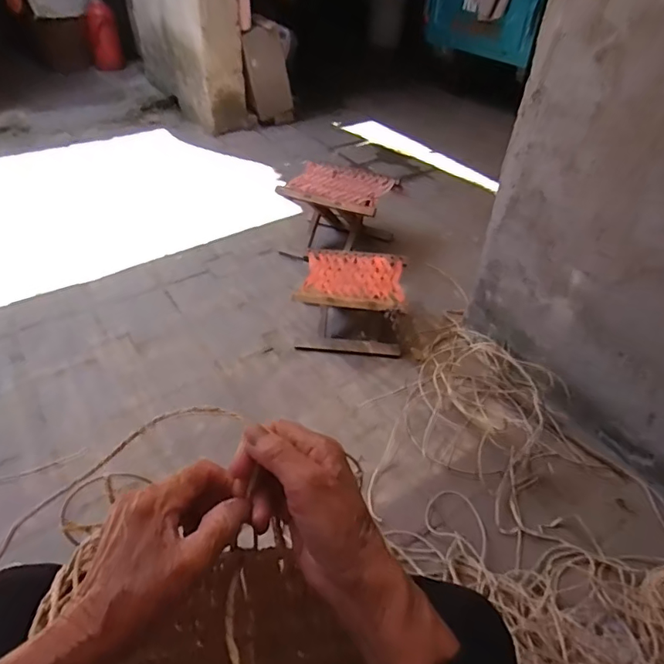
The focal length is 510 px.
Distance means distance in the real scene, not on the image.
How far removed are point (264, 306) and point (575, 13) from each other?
1.01 metres

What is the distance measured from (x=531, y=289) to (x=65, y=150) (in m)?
2.26

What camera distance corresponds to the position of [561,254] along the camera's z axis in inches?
43.92

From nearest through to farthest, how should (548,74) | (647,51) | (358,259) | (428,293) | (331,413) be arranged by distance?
(647,51) → (548,74) → (331,413) → (358,259) → (428,293)

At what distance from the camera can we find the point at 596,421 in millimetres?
1186

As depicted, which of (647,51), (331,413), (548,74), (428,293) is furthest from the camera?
(428,293)

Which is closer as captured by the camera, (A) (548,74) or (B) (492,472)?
(A) (548,74)

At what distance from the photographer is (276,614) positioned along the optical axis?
1.232 feet

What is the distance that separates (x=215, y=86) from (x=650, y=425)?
2248 millimetres

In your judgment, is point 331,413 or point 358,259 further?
point 358,259

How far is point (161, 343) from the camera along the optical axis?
1.41 meters

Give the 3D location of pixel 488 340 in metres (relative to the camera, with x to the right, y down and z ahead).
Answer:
(0.418, 0.022, 1.368)

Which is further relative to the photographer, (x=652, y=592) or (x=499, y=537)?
(x=499, y=537)

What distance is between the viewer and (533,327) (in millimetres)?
1255

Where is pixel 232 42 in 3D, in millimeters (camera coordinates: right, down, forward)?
(-456, -1332, 2353)

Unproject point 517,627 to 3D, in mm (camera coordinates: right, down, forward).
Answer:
(316, 502, 871)

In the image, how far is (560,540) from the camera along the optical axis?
3.371ft

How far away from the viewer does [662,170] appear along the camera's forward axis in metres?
0.88

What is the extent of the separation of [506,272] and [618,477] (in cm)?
53.6

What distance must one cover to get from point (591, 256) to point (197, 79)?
2014mm

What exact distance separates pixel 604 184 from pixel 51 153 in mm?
2369

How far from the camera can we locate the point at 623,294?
102.5 centimetres

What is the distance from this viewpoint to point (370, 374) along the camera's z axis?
4.492 ft
